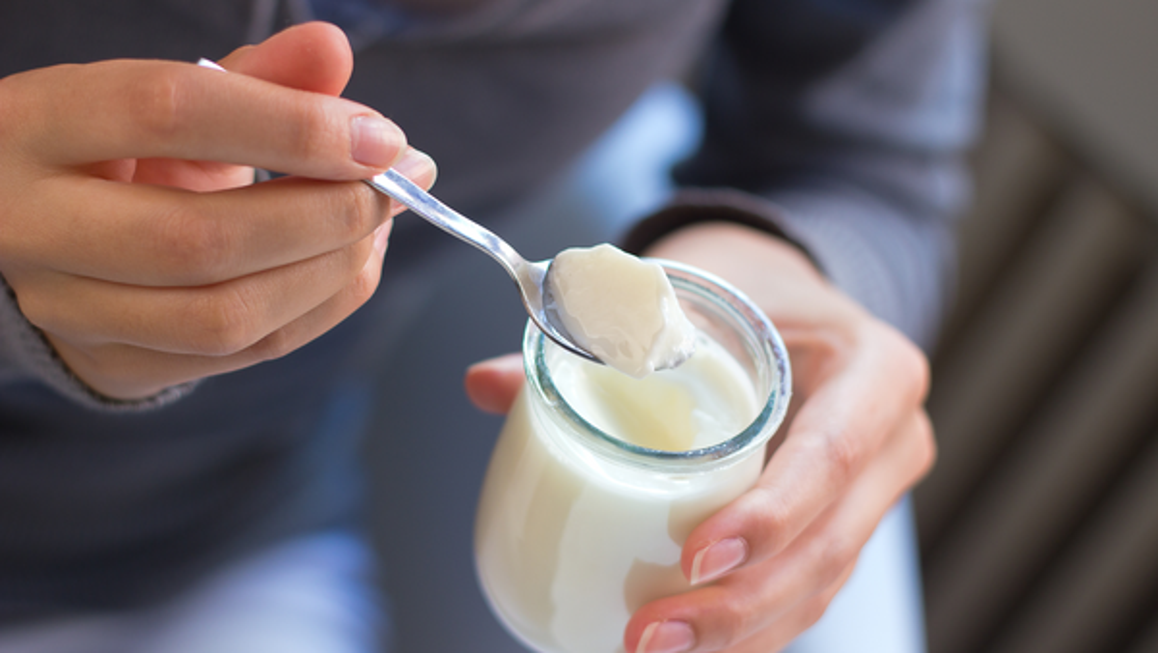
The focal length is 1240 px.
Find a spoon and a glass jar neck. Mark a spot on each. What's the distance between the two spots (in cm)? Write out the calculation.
Spoon: pixel (479, 240), depth ≈ 28.9 cm
Glass jar neck: pixel (724, 327), depth ≈ 33.0 cm
Gap in the image plane ≈ 6.5 cm
Depth gap = 33.0 - 28.9 = 4.1 cm
Distance = √(gap in the image plane² + depth gap²) = √(6.5² + 4.1²) = 7.7 cm
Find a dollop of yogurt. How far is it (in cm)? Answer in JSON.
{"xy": [620, 310], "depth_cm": 29.2}
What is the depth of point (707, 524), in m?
0.292
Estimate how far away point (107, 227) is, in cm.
25.0
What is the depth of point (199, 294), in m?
0.260
